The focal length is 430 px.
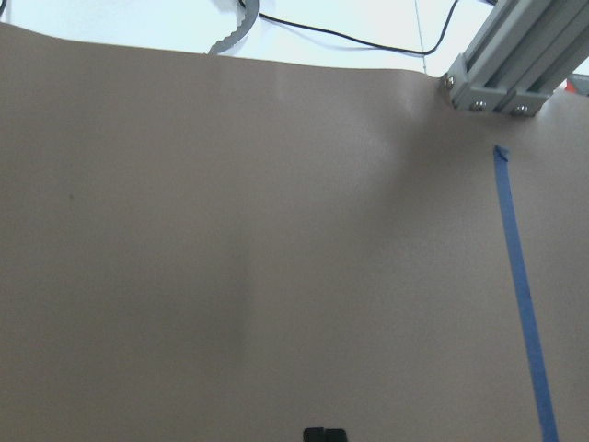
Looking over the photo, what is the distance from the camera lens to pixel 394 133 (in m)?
0.299

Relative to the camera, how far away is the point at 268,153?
280 mm

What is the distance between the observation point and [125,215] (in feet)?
0.827

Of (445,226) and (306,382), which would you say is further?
(445,226)

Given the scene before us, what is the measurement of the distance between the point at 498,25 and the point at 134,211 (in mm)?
247

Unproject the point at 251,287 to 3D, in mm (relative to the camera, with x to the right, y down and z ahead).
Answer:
(-25, 37, 246)

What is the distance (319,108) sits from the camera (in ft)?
0.980

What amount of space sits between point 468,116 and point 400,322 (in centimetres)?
16.3

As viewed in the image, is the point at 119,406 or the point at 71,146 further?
the point at 71,146

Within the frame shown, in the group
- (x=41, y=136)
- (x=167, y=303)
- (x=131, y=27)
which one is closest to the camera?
(x=167, y=303)

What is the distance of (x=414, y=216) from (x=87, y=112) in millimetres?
220

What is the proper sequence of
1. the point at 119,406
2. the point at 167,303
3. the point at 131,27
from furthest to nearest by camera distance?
the point at 131,27
the point at 167,303
the point at 119,406

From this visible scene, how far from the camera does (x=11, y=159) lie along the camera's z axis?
255mm

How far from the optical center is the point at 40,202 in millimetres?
248

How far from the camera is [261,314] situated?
241mm

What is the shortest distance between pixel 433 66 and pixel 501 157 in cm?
21.0

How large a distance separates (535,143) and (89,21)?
1.400ft

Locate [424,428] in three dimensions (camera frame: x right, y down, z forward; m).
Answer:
(0.070, 0.110, 0.230)

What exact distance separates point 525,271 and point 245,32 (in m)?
0.337

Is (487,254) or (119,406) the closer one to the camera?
(119,406)

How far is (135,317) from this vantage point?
0.761 feet

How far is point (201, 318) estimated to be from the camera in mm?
236

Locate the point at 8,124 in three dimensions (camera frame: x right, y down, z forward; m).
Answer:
(-0.176, -0.061, 0.262)
